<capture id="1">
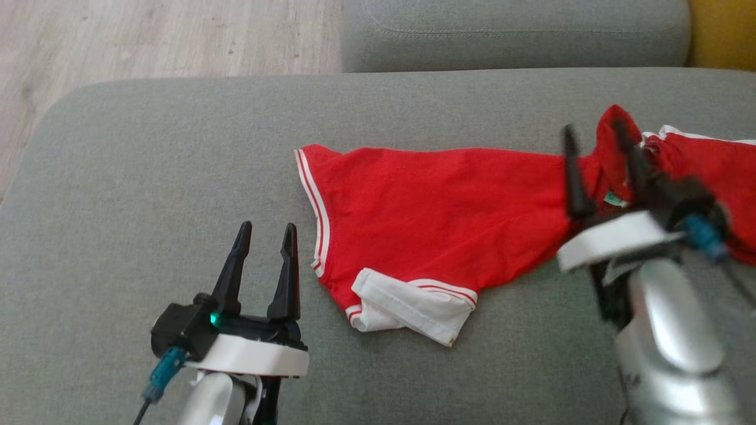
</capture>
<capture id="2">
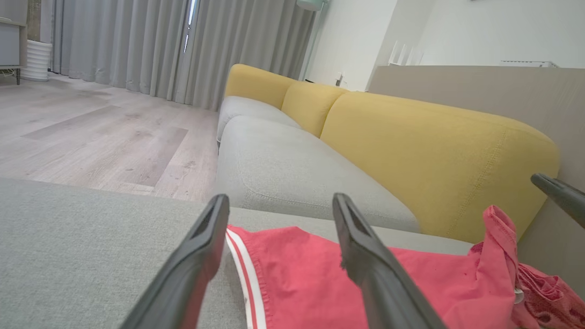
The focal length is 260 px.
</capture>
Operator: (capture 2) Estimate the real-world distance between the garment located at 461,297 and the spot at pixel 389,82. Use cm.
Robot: roughly 161.1 cm
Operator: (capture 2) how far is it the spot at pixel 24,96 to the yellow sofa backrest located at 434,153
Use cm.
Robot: About 261.7 cm, straight-line.
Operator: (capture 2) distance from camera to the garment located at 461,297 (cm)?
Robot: The camera is 30.7 cm from the garment located at 461,297.
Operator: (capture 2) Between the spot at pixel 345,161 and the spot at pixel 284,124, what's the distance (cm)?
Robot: approx 62.4 cm
